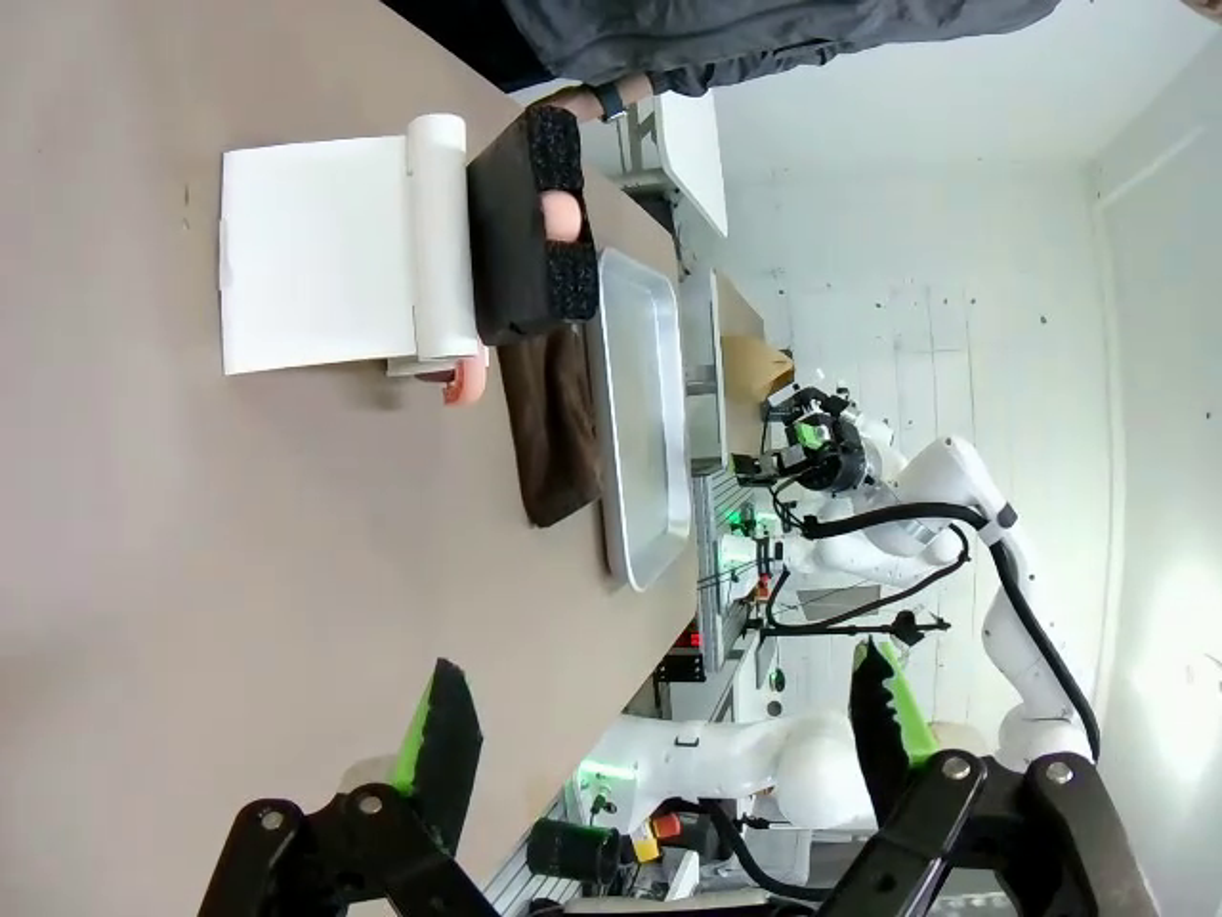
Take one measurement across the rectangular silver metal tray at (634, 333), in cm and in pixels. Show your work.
Real size ≈ 37.2 cm
Edges: (626, 257), (654, 580)
Apparent size = √((654 − 626)² + (580 − 257)²) = 324 px
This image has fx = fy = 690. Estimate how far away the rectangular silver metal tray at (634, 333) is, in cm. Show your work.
Distance = focal length × real size ÷ apparent size = 690 × 37.2 ÷ 324 = 79.2 cm
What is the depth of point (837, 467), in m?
0.795
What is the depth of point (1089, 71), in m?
2.137
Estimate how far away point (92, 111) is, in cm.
17.8
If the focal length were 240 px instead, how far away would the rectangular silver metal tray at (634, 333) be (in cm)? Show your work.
Distance = focal length × real size ÷ apparent size = 240 × 37.2 ÷ 324 = 27.6 cm
